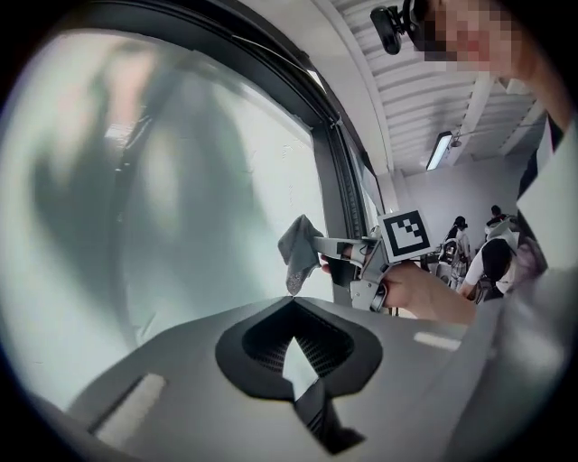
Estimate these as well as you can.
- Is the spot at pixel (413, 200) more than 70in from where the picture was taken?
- Yes
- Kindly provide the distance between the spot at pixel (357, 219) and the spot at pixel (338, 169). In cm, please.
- I'd say 15.7cm.
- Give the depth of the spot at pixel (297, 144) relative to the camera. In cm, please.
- About 33.8cm from the camera.
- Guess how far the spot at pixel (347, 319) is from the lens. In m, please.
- Roughly 0.067m from the viewpoint.
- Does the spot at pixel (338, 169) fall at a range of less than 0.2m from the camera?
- No
